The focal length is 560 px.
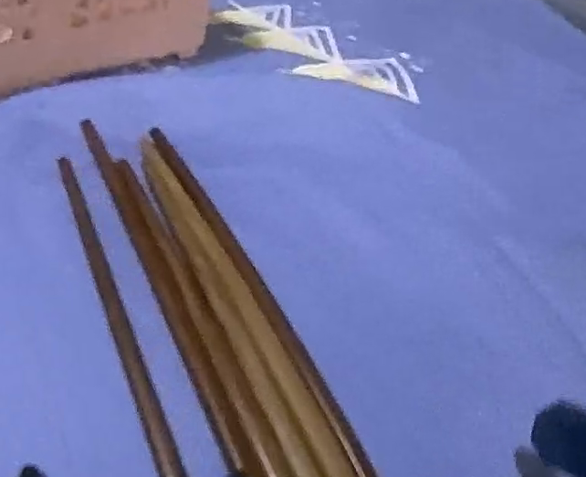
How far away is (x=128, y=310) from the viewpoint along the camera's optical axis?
150 mm

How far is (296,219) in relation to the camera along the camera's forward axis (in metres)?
0.19

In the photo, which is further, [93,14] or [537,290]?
[93,14]

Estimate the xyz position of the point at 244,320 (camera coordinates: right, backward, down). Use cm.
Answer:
(-1.3, -15.1, 2.2)

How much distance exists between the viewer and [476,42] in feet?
1.27

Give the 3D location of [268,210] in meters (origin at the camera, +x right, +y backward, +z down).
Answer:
(-0.008, -0.192, -0.009)

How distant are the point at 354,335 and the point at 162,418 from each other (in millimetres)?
61

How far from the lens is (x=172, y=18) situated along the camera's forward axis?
0.25 meters

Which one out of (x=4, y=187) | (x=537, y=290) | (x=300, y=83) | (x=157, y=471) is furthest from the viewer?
(x=300, y=83)

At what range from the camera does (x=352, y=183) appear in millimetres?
213

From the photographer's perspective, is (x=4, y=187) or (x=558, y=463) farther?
(x=4, y=187)

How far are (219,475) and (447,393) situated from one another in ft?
0.23

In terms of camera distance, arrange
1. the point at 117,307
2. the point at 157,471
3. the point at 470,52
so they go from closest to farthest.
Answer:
the point at 157,471
the point at 117,307
the point at 470,52

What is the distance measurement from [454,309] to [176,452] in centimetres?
10.2

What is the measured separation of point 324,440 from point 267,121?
140 mm

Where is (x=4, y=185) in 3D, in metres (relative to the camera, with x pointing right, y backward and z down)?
(-0.097, -0.176, -0.021)

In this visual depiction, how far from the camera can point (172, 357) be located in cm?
14.2

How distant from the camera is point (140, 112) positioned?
0.22 meters

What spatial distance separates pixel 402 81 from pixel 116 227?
18.3 centimetres

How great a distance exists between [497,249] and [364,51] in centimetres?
15.7

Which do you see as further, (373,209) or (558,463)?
(373,209)

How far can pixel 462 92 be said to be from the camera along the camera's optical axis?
304 millimetres

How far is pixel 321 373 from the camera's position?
14.9 cm
